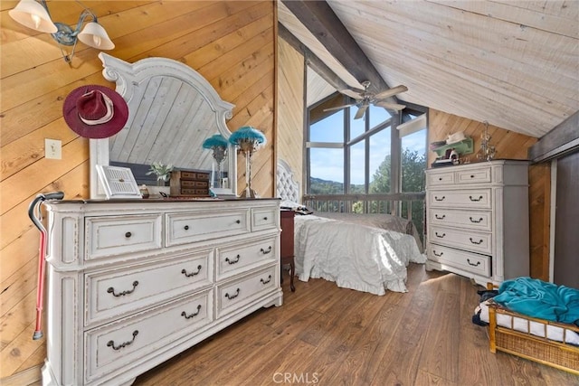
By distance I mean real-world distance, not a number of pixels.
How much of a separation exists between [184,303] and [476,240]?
2.96m

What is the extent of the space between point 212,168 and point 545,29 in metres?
2.35

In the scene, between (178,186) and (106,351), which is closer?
(106,351)

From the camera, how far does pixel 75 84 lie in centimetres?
157

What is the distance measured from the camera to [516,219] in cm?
267

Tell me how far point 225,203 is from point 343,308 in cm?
144

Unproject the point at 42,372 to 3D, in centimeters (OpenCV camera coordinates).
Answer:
(-134, 98, 137)

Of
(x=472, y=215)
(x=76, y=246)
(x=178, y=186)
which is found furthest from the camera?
(x=472, y=215)

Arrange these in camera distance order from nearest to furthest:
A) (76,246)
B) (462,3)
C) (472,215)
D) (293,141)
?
(76,246), (462,3), (472,215), (293,141)

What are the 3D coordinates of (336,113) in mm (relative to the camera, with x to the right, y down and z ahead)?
(1186, -2027, 6383)

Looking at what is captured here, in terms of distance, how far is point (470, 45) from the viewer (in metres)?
1.71

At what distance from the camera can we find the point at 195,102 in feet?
7.23

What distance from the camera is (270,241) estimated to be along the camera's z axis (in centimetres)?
225

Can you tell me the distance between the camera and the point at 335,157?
627cm

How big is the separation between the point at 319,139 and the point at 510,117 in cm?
405

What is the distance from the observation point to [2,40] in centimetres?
134

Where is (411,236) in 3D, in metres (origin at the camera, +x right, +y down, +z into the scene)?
(1.72, 0.61, 3.54)

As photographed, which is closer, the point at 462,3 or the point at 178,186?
the point at 462,3

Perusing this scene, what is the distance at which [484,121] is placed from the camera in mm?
3166

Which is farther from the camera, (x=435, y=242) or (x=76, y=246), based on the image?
(x=435, y=242)

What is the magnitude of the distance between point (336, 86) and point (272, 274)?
4.58 m

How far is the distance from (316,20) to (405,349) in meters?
2.97

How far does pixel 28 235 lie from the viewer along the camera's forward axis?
1.41 meters
